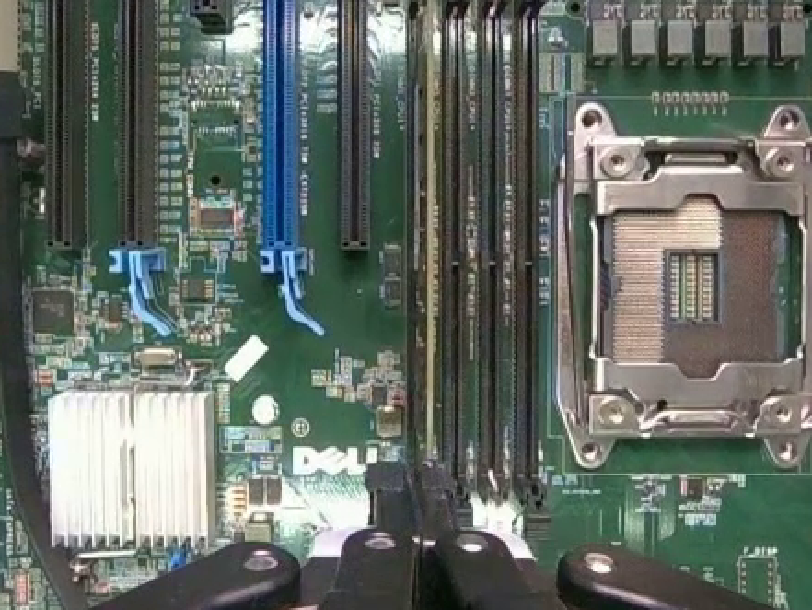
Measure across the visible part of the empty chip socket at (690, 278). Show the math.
True span ≈ 8.4 cm
Edge pixels: (690, 139), (690, 435)
Apparent span = 435 − 139 = 296 px
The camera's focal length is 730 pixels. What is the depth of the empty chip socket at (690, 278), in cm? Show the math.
Distance = focal length × true span / apparent span = 730 × 8.4 / 296 = 20.7 cm
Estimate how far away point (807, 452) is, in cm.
20.8
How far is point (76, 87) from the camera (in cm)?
21.0
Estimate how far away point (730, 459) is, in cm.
20.9
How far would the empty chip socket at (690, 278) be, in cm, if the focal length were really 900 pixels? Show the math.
Distance = focal length × true span / apparent span = 900 × 8.4 / 296 = 25.5 cm
